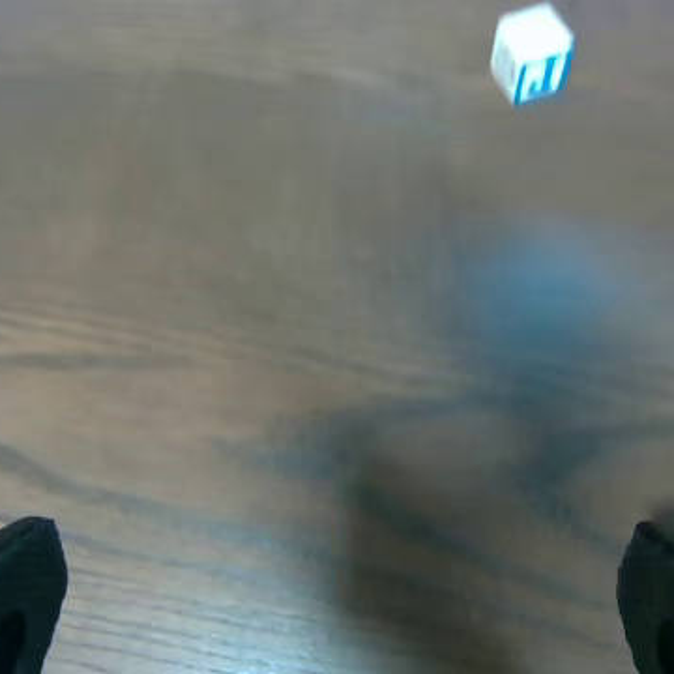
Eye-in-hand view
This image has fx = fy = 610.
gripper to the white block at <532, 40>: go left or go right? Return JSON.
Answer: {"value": "right"}
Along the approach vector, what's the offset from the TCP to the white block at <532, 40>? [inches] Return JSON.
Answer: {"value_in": 10.9}
